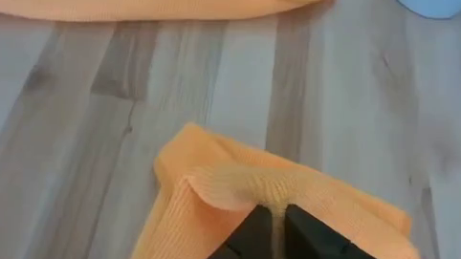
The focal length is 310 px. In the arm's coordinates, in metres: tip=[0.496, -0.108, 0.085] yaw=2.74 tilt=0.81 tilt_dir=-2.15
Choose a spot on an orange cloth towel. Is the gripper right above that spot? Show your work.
Orange cloth towel: at (220, 176)
Spot straight below the gripper: (234, 255)
Error right in the image: about -0.017 m
Error up in the image: about 0.029 m
Image right, in the arm's axes = (cos(yaw), sin(yaw)) = (cos(2.74), sin(2.74)) = (-0.920, 0.391)
Image up, in the arm's axes = (-sin(yaw), cos(yaw)) = (-0.391, -0.920)
Move = error right * image right + error up * image up = -0.017 * (-0.920, 0.391) + 0.029 * (-0.391, -0.920) = (0.004, -0.033) m
Goal = tip + move = (0.496, -0.108) + (0.004, -0.033) = (0.500, -0.141) m
Length of the move = sqrt(0.004^2 + (-0.033)^2) = 0.033 m
Lined up (within 0.02 m)? 0.033 >= 0.02, so no
